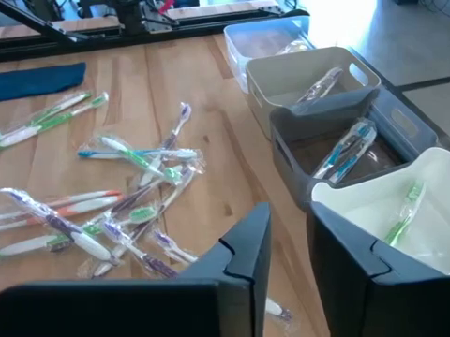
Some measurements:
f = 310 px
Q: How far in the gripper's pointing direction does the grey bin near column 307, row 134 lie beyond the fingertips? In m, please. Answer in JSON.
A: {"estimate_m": 0.377}
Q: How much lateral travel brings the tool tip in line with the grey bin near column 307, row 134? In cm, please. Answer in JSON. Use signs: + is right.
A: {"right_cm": 5.6}
